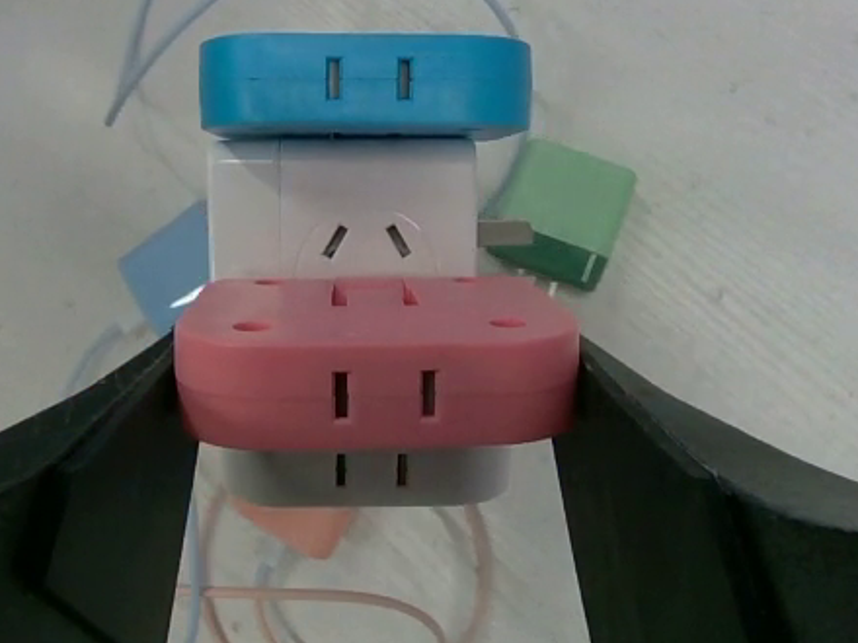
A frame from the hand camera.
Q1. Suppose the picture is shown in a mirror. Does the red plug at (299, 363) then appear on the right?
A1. Yes.

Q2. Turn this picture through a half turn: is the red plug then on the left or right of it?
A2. Right.

